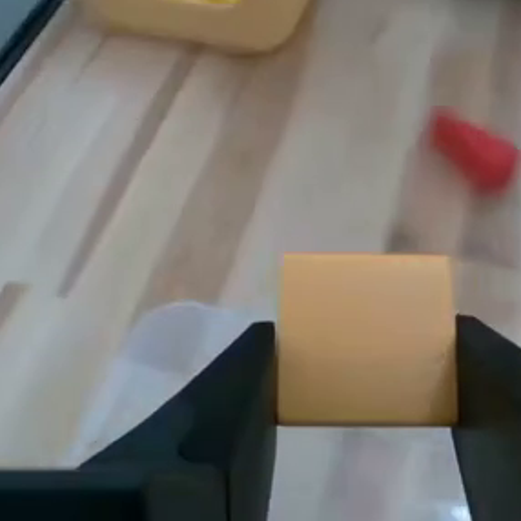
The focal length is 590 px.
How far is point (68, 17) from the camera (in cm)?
50.7
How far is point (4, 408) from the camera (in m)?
0.331
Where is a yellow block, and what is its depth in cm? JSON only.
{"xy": [367, 374], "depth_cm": 9.5}
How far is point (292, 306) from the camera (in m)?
0.100
